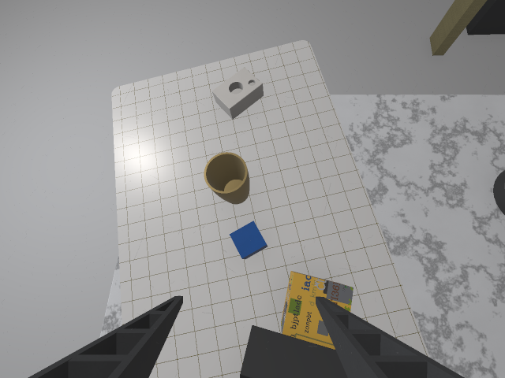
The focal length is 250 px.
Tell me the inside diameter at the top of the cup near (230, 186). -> 46 millimeters
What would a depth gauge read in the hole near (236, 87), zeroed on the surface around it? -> 15 millimeters
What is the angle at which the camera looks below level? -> 72°
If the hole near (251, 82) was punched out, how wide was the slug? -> 11 millimeters
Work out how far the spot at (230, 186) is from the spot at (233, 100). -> 132 millimeters
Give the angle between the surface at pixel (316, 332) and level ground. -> 0°
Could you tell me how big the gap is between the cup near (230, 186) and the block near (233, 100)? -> 99 millimeters
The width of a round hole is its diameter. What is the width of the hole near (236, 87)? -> 23 millimeters
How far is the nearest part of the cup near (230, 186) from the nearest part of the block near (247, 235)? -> 34 millimeters
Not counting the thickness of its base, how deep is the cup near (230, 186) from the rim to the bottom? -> 75 millimeters
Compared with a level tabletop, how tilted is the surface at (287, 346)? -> 35°
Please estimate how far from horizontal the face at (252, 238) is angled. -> 0°
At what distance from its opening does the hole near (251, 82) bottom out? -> 6 millimeters
